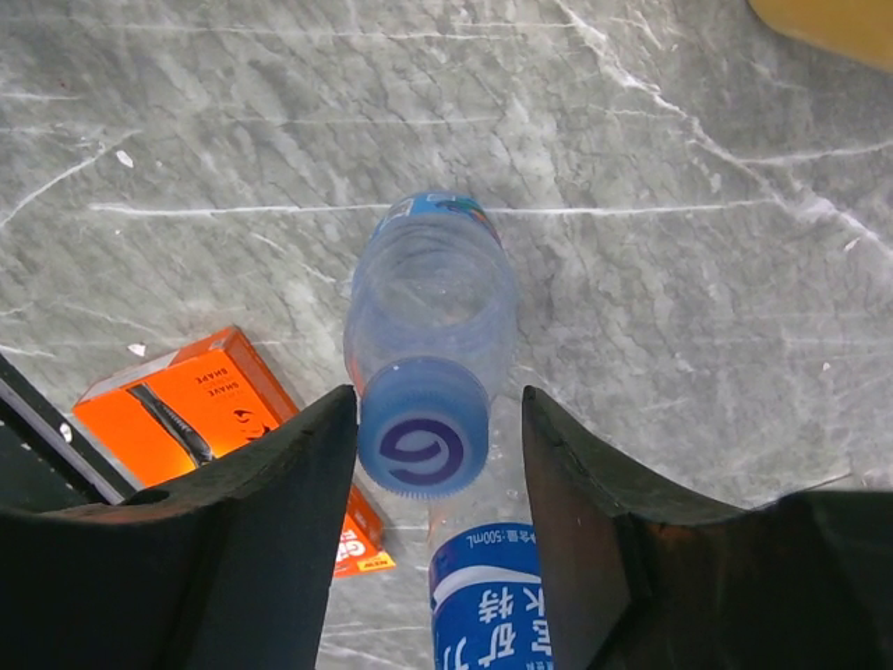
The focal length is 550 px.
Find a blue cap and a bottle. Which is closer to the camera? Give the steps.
Blue cap: pixel (423, 438), depth ≈ 12.5 cm
Bottle: pixel (433, 317), depth ≈ 16.4 cm
Depths: 12.5 < 16.4
Answer: blue cap
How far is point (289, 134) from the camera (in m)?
0.246
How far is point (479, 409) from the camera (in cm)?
12.9
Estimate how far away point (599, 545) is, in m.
0.066
